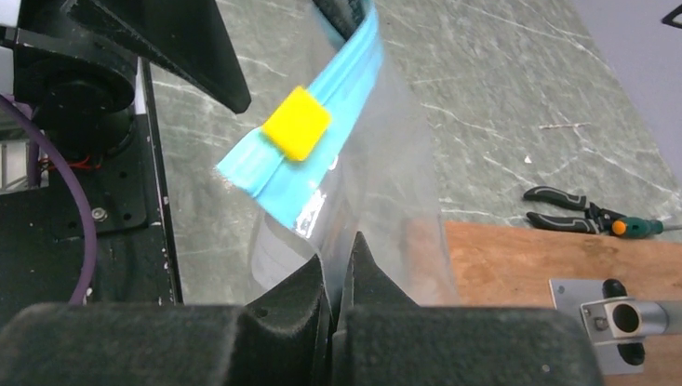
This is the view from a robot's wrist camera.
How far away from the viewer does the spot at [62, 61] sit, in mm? 253 millimetres.
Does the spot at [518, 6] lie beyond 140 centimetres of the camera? No.
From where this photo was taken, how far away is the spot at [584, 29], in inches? 27 inches from the camera.
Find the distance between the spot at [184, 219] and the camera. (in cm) 38 centimetres, roughly.
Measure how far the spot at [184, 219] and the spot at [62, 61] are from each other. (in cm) Best guess: 16 centimetres.
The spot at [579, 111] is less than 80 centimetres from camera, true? Yes.
